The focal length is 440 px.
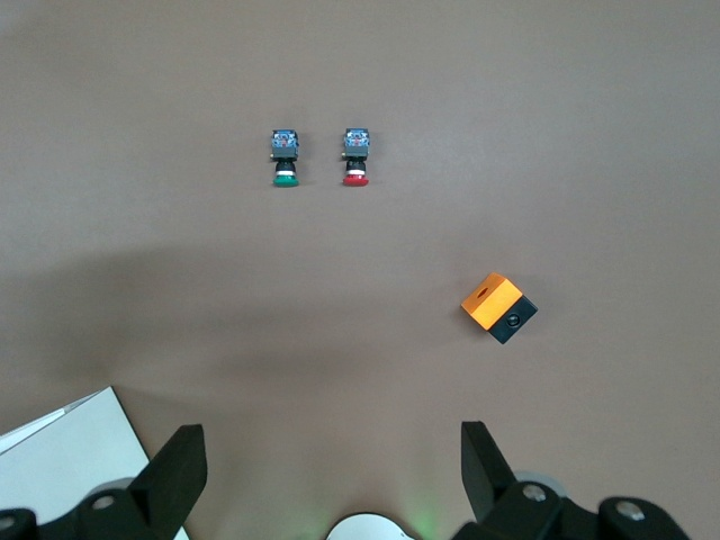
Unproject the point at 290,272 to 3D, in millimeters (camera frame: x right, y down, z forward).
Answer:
(-113, 2, 687)

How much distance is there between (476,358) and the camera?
2.286 feet

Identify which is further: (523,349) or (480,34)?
(523,349)

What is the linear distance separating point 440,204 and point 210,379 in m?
0.465

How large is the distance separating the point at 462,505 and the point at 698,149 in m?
0.674

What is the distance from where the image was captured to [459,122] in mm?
650

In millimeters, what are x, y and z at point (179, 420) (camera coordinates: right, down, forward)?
(-306, 248, 722)

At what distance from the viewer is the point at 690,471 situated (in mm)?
713

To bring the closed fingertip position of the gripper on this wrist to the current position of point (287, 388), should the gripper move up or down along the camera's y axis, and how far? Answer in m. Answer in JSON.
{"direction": "down", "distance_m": 0.131}

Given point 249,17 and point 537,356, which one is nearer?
point 249,17

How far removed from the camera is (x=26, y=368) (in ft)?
2.351

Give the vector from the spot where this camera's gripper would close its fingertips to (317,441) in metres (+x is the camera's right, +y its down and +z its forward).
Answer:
(-0.064, 0.223, 0.559)

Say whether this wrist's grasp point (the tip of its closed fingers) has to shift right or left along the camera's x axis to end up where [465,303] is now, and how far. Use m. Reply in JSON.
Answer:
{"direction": "right", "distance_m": 0.168}

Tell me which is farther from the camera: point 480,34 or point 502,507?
point 480,34

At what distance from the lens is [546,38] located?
630mm

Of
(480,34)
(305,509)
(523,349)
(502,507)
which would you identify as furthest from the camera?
(305,509)

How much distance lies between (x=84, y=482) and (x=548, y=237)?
0.748m

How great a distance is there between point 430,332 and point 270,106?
427 mm

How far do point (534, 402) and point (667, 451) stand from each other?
237mm

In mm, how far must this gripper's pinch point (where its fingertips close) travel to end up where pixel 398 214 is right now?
532

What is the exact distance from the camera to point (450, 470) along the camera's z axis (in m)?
0.724

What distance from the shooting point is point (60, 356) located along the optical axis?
0.713 m

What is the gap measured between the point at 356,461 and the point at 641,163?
0.651m

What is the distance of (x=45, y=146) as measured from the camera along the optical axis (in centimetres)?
67.0

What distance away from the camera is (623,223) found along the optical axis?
0.663 meters

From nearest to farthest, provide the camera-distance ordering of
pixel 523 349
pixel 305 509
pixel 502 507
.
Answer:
pixel 502 507 → pixel 523 349 → pixel 305 509

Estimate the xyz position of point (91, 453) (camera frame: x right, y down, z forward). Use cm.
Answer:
(-38.6, 26.0, 61.4)
